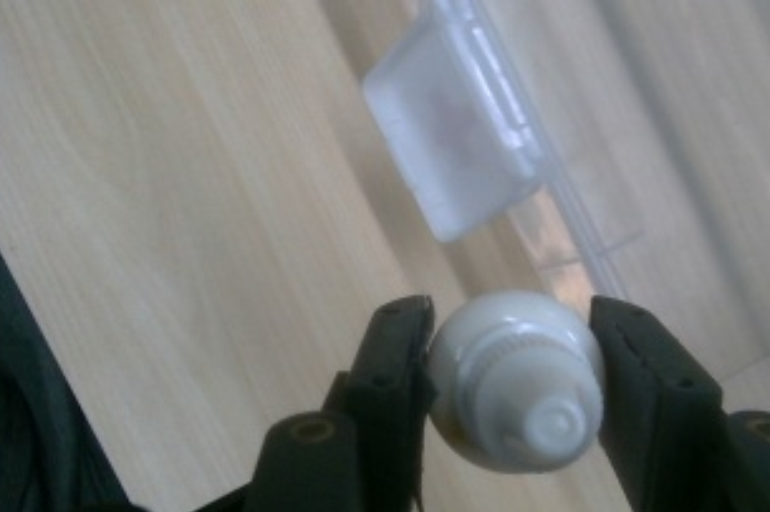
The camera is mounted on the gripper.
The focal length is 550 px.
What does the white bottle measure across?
1.0 inches
